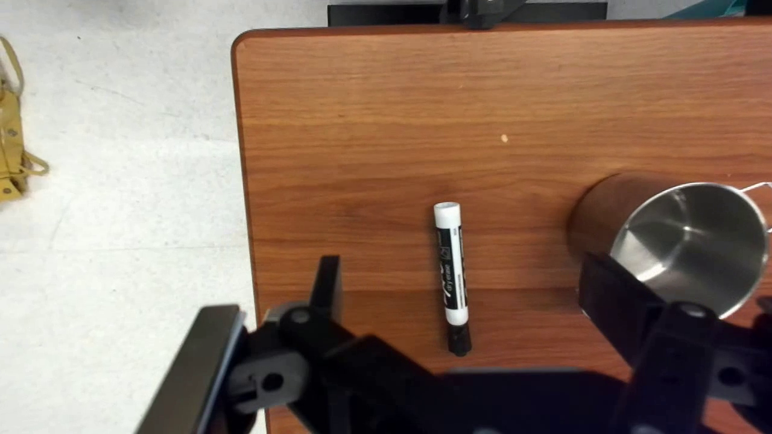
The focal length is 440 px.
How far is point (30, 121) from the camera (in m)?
1.026
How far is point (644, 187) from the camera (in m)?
0.281
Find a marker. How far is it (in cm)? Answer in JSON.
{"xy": [449, 208], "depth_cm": 30.9}
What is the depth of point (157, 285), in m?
1.116
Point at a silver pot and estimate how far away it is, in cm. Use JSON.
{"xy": [682, 231], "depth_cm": 32.7}
